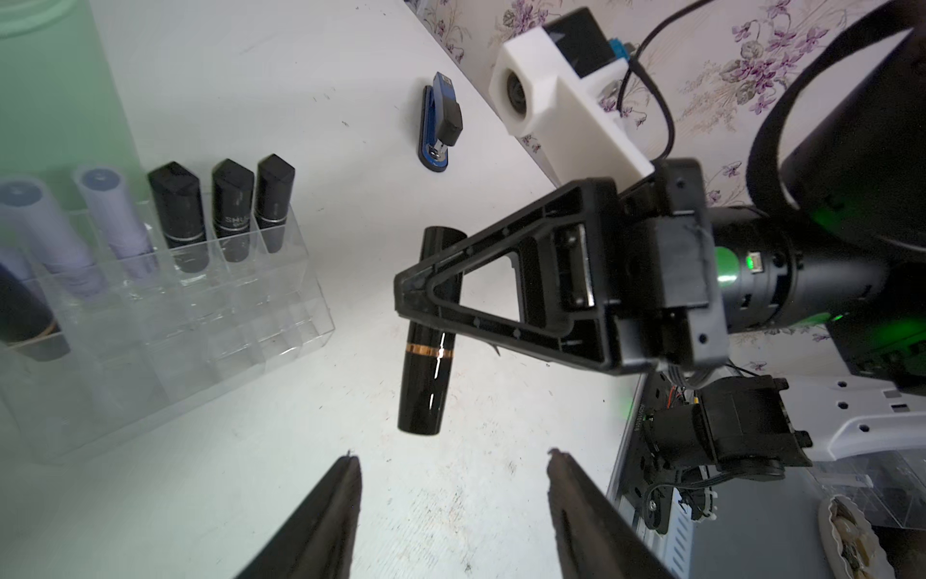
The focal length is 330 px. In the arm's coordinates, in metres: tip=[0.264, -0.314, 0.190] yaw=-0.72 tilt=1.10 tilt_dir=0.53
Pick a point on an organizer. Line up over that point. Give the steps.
Organizer: pixel (249, 326)
Going straight down, the gripper lands at: (322, 482)
Gap right in the image ≈ -0.072 m
Gap up in the image ≈ 0.093 m
Image right, in the arm's axes = (cos(yaw), sin(yaw)) = (cos(-0.72), sin(-0.72)) = (0.752, -0.659)
Image up, in the arm's axes = (-sin(yaw), cos(yaw)) = (0.659, 0.752)
Move = gap right × image right + gap up × image up = -0.072 × (0.752, -0.659) + 0.093 × (0.659, 0.752) = (0.007, 0.117) m
Target = tip + move = (0.264, -0.314) + (0.007, 0.117) = (0.271, -0.197) m
Length of the move = √(0.007² + 0.117²) = 0.117 m
Lined up already (within 0.02 m)? 0.117 ≥ 0.02, so no
